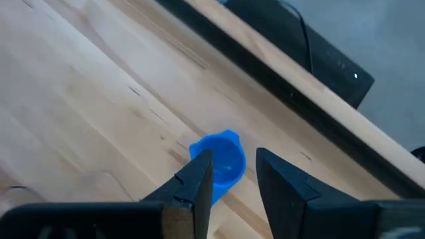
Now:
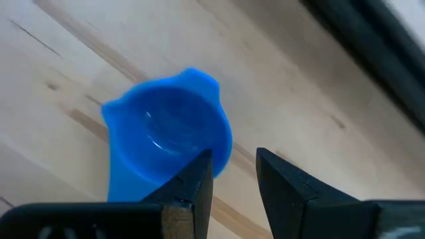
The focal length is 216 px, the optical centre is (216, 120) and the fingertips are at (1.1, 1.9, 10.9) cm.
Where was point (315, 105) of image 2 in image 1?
[291, 146]
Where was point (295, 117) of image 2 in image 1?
[281, 153]
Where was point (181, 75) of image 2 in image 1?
[222, 132]
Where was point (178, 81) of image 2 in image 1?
[223, 134]
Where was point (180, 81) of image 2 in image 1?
[223, 135]
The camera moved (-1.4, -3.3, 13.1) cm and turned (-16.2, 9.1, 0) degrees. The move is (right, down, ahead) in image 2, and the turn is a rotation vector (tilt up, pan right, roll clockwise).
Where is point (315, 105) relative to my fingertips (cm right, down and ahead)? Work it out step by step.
Same point in image 1: (291, 146)
Lens distortion: small
Without the rotation = (291, 146) rotated by (16.2, -9.1, 0) degrees = (254, 85)
Shift in x = 254 - 315 = -61 px
Pixels from centre = 254 - 216 = 38 px
Depth = (focal length * move right - pixels from centre * move ahead) / shift = (216 * (-1.4) - 38 * 13.1) / (-61) = (-302.4 - 497.8) / (-61) = -800.2 / (-61) = 13.1 cm
Right of the camera = (x - centre x) * depth / focal length = (315 - 216) * 13.1 / 216 = 6.0 cm
Down from the camera = (y - centre y) * depth / focal length = (105 - 120) * 13.1 / 216 = -0.9 cm
From the fingertips = (right, down, depth) - fingertips = (6.0, -0.9, 13.1) - (1.1, 1.9, 10.9) = (4.9, -2.8, 2.2) cm
Would the fingertips close on that exact spot? no
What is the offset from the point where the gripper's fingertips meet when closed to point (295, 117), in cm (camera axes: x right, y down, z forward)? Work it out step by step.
Same point in image 1: (281, 153)
Lens distortion: small
Without the rotation = (281, 153) rotated by (16.2, -9.1, 0) degrees = (245, 91)
Shift in x = 245 - 295 = -50 px
Pixels from centre = 245 - 216 = 29 px
Depth = (focal length * move right - pixels from centre * move ahead) / shift = (216 * (-1.4) - 29 * 13.1) / (-50) = (-302.4 - 379.9) / (-50) = -682.3 / (-50) = 13.6 cm
Right of the camera = (x - centre x) * depth / focal length = (295 - 216) * 13.6 / 216 = 5.0 cm
Down from the camera = (y - centre y) * depth / focal length = (117 - 120) * 13.6 / 216 = -0.2 cm
From the fingertips = (right, down, depth) - fingertips = (5.0, -0.2, 13.6) - (1.1, 1.9, 10.9) = (3.9, -2.1, 2.7) cm
Would the fingertips close on that exact spot? no
